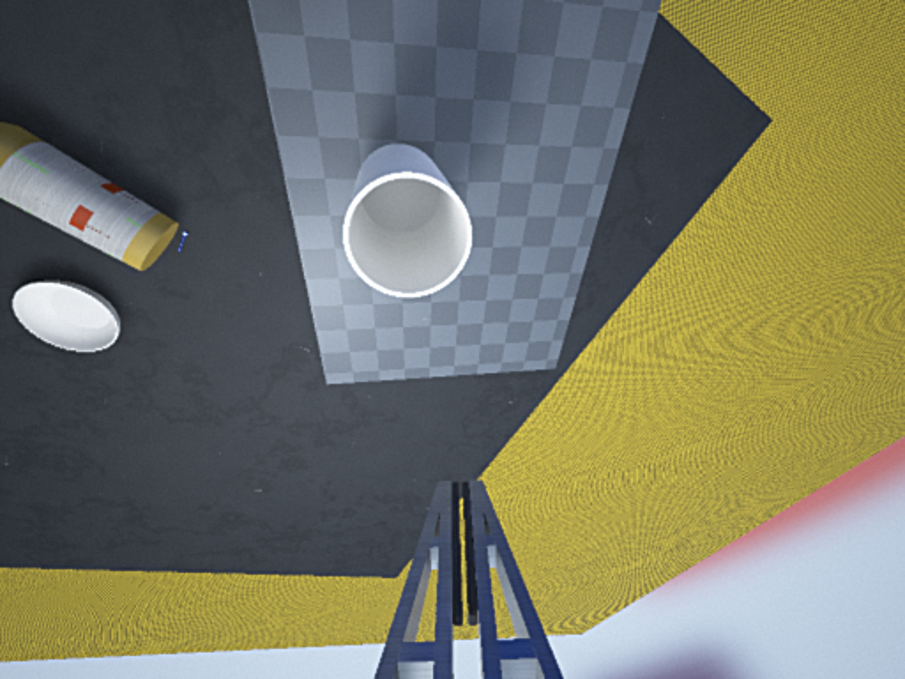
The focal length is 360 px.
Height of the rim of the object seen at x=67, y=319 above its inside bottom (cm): 2.2 centimetres
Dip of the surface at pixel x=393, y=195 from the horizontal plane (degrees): 0 deg
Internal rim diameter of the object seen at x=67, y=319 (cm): 8.6 centimetres
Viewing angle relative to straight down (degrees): 37 deg
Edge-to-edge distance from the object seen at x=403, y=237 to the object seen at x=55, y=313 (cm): 29.8 centimetres
